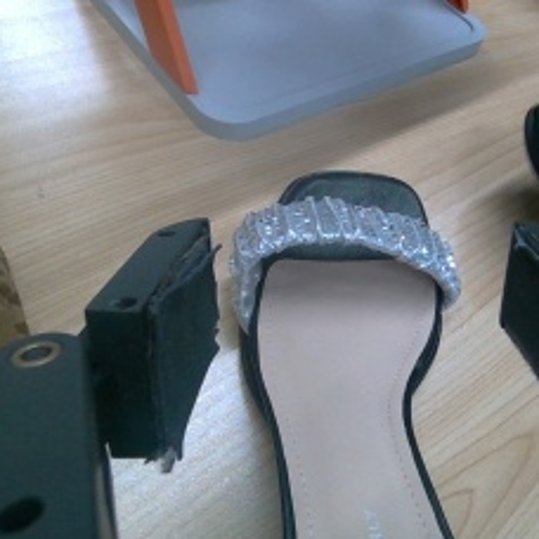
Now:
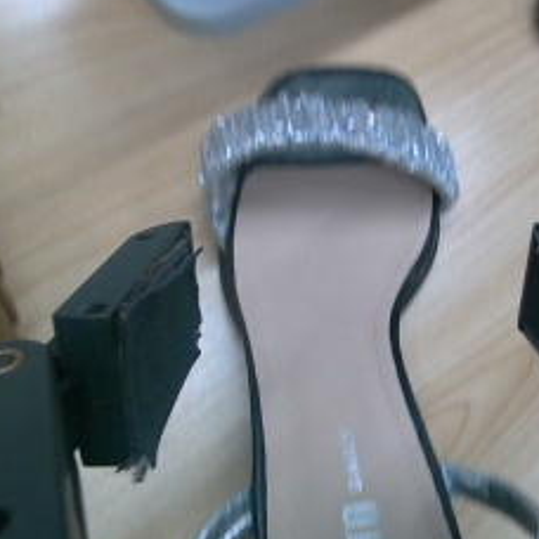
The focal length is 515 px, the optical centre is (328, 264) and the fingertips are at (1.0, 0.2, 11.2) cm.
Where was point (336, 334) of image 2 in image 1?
[355, 414]
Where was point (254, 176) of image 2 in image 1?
[276, 266]
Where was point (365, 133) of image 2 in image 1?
[381, 232]
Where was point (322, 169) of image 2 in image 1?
[338, 263]
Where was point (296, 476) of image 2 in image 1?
out of view
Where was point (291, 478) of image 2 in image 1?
out of view
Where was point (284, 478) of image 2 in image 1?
out of view
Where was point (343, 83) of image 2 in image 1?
[358, 186]
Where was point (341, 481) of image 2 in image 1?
out of view
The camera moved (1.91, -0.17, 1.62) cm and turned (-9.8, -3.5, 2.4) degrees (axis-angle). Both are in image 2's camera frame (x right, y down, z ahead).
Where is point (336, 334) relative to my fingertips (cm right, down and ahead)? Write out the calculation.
Same point in image 1: (355, 414)
Lens distortion: small
Corrected for the turn = (355, 414) rotated by (9.8, 3.5, -2.4) degrees = (390, 321)
Parallax in x = 390 − 336 = 54 px
Pixels from centre = 390 − 328 = 62 px
Depth = (focal length × move right − pixels from centre × move ahead) ÷ parallax = (515 × 1.91 − 62 × 1.62) ÷ 54 = (983.65 − 100.44) ÷ 54 = 883.21 ÷ 54 = 16.4 cm
Right of the camera = (x − centre x) × depth ÷ focal length = (336 − 328) × 16.4 ÷ 515 = 0.3 cm
Down from the camera = (y − centre y) × depth ÷ focal length = (334 − 264) × 16.4 ÷ 515 = 2.2 cm
From the fingertips = (right, down, depth) − fingertips = (0.3, 2.2, 16.4) − (1.0, 0.2, 11.2) = (-0.7, 2.0, 5.2) cm
Between the fingers? no
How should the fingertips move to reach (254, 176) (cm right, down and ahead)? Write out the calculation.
Same point in image 1: (276, 266)
Lens distortion: small
Corrected for the turn = (276, 266) rotated by (9.8, 3.5, -2.4) degrees = (305, 179)
Parallax in x = 305 − 254 = 51 px
Pixels from centre = 305 − 328 = -23 px
Depth = (focal length × move right − pixels from centre × move ahead) ÷ parallax = (515 × 1.91 − (-23) × 1.62) ÷ 51 = (983.65 − (-37.26)) ÷ 51 = 1020.91 ÷ 51 = 20.0 cm
Right of the camera = (x − centre x) × depth ÷ focal length = (254 − 328) × 20.0 ÷ 515 = -2.9 cm
Down from the camera = (y − centre y) × depth ÷ focal length = (176 − 264) × 20.0 ÷ 515 = -3.4 cm
From the fingertips = (right, down, depth) − fingertips = (-2.9, -3.4, 20.0) − (1.0, 0.2, 11.2) = (-3.9, -3.6, 8.8) cm
Between the fingers? no
